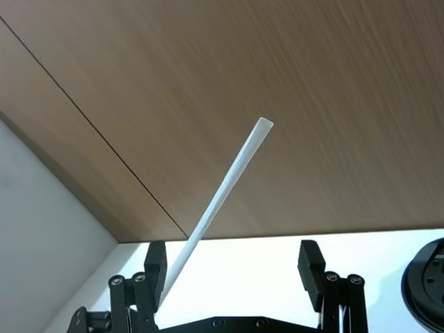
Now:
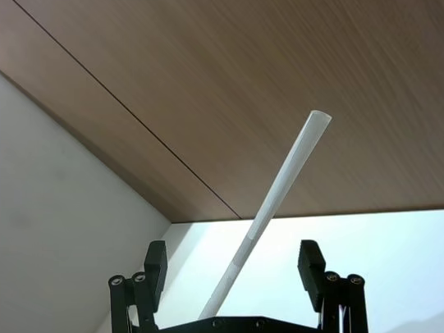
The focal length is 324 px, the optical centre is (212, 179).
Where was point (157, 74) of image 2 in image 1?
[125, 92]
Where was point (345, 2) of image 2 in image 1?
[291, 51]
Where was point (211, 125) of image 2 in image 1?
[170, 144]
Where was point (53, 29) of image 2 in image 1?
[27, 38]
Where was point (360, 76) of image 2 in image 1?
[300, 112]
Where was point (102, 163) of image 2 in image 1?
[54, 176]
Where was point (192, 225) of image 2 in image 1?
[140, 245]
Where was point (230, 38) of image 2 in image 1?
[196, 68]
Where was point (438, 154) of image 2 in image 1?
[358, 183]
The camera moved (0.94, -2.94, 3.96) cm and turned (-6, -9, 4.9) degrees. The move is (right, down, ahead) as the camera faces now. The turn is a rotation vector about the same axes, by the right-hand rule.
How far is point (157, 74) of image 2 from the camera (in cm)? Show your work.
In image 1: (125, 92)
Lens distortion: small
Without the rotation = (125, 92) rotated by (6, 9, -4.9) degrees = (167, 64)
Disparity in x = 167 - 157 = 10 px
Pixels from centre = 167 - 212 = -45 px
Depth = (focal length · move right - pixels from centre · move ahead) / disparity = (324 · 0.94 - (-45) · 3.96) / 10 = (304.56 - (-178.2)) / 10 = 482.76 / 10 = 48.3 cm
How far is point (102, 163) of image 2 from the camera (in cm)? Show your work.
In image 1: (54, 176)
Lens distortion: small
Without the rotation = (54, 176) rotated by (6, 9, -4.9) degrees = (111, 154)
Disparity in x = 111 - 102 = 9 px, too small to triangulate
Estimated depth ≈ 91.2 cm
